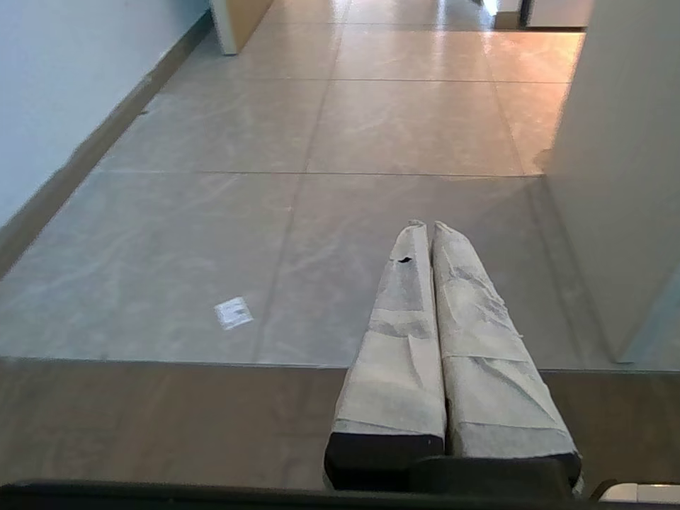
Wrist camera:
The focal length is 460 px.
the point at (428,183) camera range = 126 cm
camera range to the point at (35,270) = 112 cm
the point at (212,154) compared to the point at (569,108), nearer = the point at (569,108)
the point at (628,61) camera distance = 78 cm
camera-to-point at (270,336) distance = 93 cm
